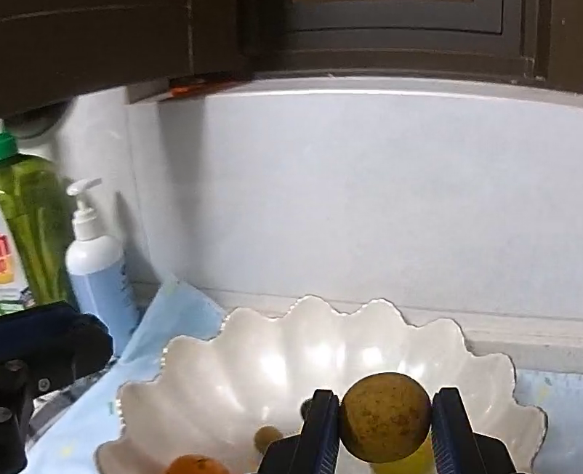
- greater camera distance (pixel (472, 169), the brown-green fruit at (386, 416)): pixel (472, 169)
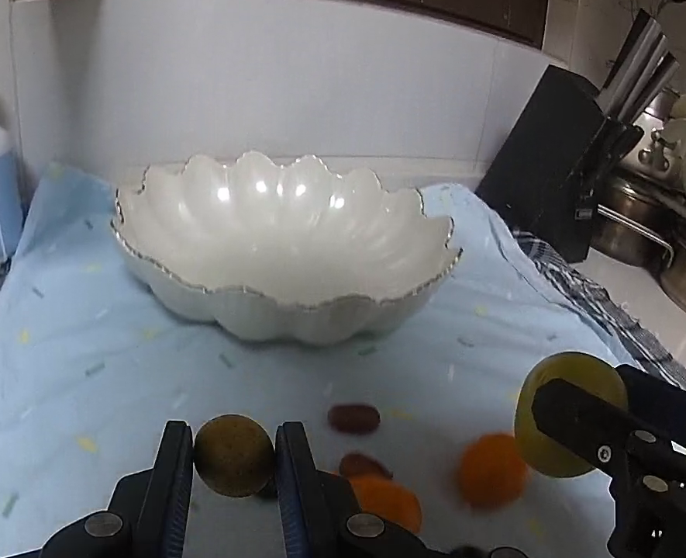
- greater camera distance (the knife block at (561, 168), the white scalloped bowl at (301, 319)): the knife block
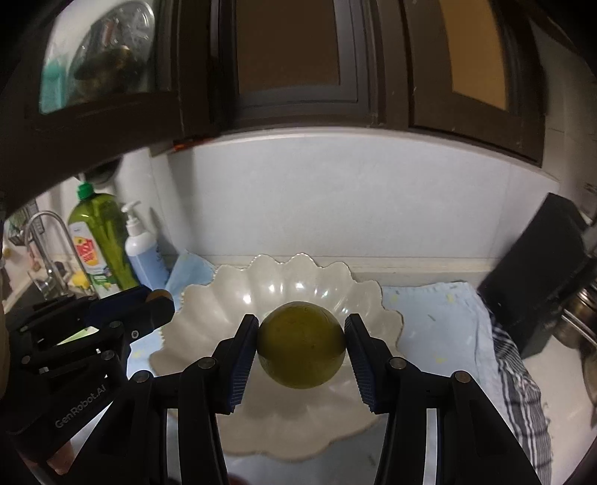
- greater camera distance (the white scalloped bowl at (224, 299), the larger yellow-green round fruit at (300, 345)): the white scalloped bowl
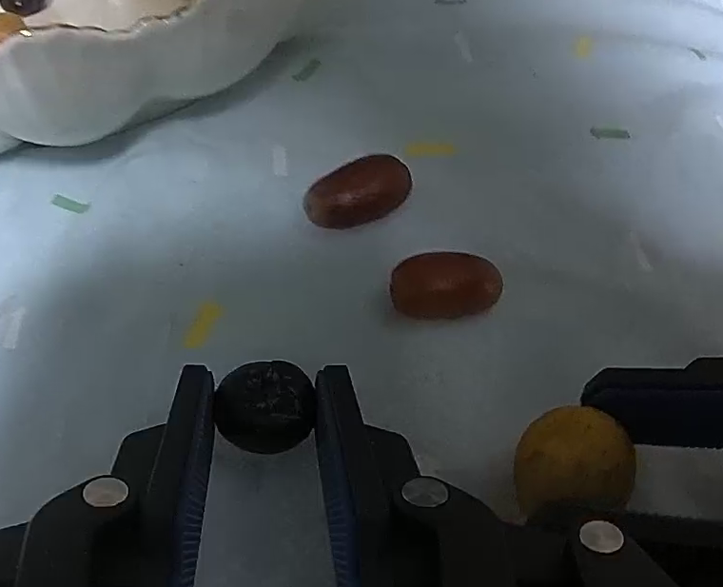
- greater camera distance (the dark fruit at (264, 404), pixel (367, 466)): the dark fruit at (264, 404)
